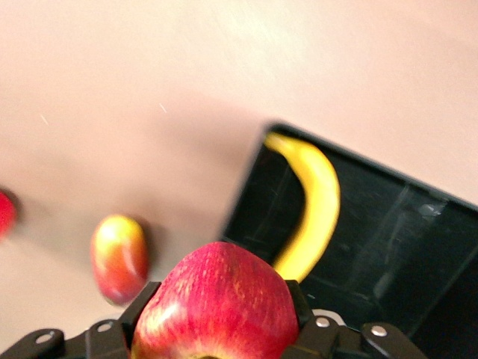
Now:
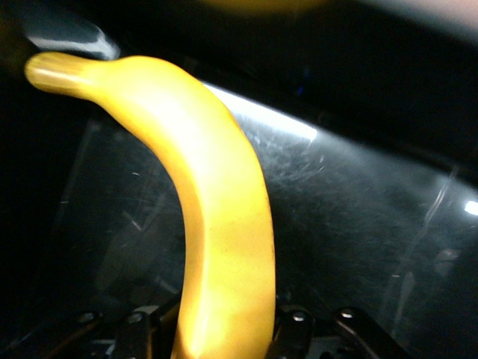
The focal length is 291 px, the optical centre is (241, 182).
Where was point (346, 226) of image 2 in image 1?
[377, 216]
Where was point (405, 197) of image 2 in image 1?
[407, 203]
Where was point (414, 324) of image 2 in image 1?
[405, 258]
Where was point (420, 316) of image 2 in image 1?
[408, 255]
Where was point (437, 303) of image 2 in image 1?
[416, 249]
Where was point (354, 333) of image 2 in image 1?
on the gripper
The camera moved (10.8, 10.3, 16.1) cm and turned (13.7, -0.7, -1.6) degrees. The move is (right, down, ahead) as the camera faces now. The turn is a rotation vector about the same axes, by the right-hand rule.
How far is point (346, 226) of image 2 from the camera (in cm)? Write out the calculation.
In image 1: (377, 216)
Lens distortion: small
Without the rotation = (377, 216) rotated by (-13.7, 0.7, 1.6) degrees = (388, 295)
Parallax in y = 295 - 226 = 69 px
Pixels from centre = 295 - 182 = 113 px
Depth = (focal length × move down - pixels from centre × move ahead) / parallax = (291 × 10.3 - 113 × 16.1) / 69 = (2997.3 - 1819.3) / 69 = 1178 / 69 = 17.1 cm
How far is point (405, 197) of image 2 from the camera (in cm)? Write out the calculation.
In image 1: (407, 203)
Lens distortion: small
Without the rotation = (407, 203) rotated by (-13.7, 0.7, 1.6) degrees = (419, 281)
Parallax in y = 281 - 197 = 84 px
Pixels from centre = 281 - 182 = 99 px
Depth = (focal length × move down - pixels from centre × move ahead) / parallax = (291 × 10.3 - 99 × 16.1) / 84 = (2997.3 - 1593.9) / 84 = 1403.4 / 84 = 16.7 cm
